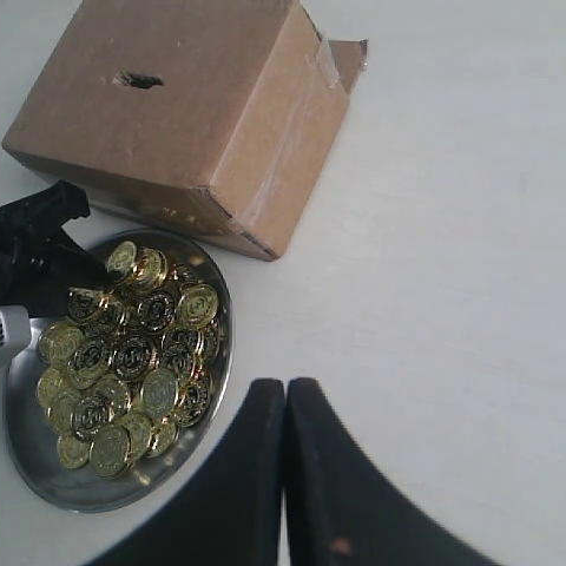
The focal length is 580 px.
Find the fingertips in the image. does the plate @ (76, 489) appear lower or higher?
Lower.
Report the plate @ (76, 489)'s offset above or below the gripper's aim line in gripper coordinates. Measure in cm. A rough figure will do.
Down by 22 cm.
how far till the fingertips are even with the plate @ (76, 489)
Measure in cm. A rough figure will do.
23 cm.
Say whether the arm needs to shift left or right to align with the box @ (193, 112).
Left.
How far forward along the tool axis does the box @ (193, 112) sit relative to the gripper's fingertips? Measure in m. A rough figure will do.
0.26 m.
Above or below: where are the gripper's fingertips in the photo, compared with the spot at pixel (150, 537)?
Above.
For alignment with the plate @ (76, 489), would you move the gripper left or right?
Left.
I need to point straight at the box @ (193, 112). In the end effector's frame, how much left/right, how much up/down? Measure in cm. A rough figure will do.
Left by 5 cm / up by 3 cm.
